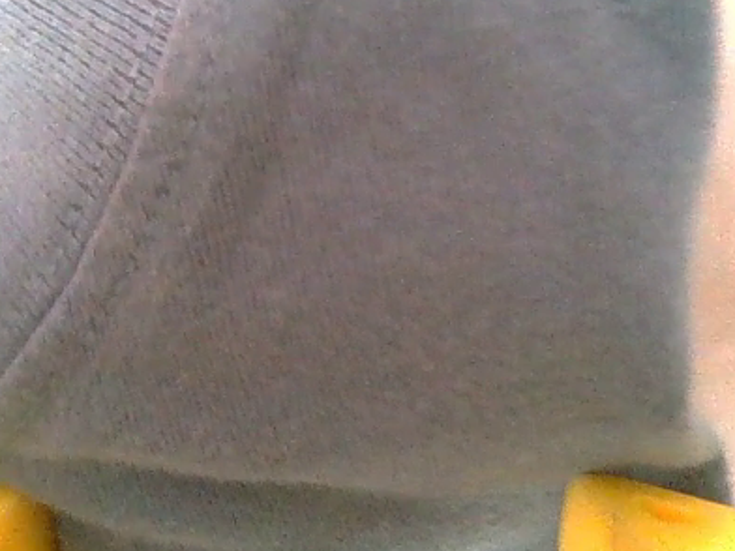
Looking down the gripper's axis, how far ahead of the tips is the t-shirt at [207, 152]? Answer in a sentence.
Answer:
Along the gripper's pointing direction, the t-shirt at [207, 152] lies ahead of the fingertips by 11 mm.
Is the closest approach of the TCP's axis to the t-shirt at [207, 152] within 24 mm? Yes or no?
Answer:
No.
